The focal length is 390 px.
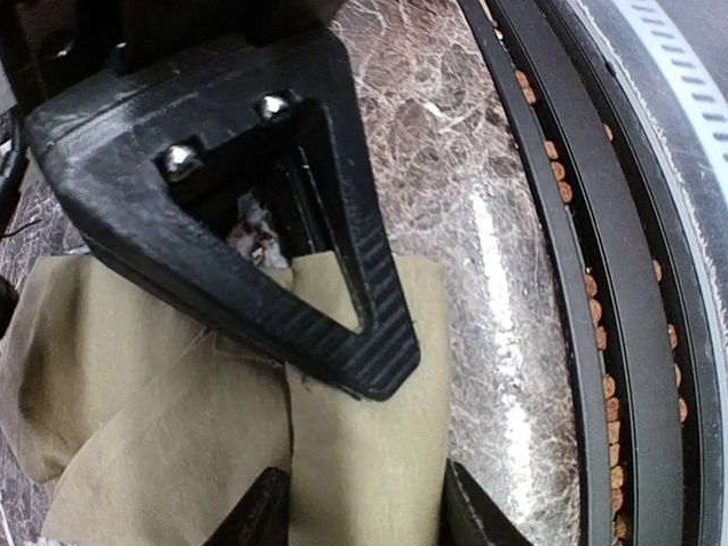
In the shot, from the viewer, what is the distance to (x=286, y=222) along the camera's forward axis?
101 millimetres

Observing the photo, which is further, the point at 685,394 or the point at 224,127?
the point at 685,394

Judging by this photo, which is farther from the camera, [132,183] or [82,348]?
[82,348]

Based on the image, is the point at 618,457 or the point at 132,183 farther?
the point at 618,457

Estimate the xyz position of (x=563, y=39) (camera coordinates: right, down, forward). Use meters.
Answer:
(0.091, -0.105, 0.141)

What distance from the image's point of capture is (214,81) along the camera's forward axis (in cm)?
6.2

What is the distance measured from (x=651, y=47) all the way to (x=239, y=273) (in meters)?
0.21

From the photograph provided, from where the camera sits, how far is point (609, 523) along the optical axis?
87 mm

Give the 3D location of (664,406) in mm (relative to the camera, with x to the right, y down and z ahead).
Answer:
(96, 42, 95)

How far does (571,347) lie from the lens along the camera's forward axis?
10.4cm

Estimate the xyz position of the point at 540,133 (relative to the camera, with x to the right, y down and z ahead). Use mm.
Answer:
(65, -51, 127)

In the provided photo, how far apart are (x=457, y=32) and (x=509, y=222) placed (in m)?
0.09

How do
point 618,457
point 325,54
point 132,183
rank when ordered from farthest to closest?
point 618,457 > point 325,54 > point 132,183

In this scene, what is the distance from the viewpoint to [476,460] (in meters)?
0.10

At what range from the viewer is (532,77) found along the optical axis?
0.444ft

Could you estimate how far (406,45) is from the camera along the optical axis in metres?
0.14

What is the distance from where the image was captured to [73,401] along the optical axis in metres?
0.10

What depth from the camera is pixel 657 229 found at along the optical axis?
0.11 m

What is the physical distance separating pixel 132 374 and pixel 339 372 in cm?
7.6

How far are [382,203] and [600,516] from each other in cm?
12.1

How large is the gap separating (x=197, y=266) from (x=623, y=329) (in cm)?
11.8

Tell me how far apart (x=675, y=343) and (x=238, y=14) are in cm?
15.6

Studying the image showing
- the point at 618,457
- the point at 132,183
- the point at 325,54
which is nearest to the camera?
the point at 132,183
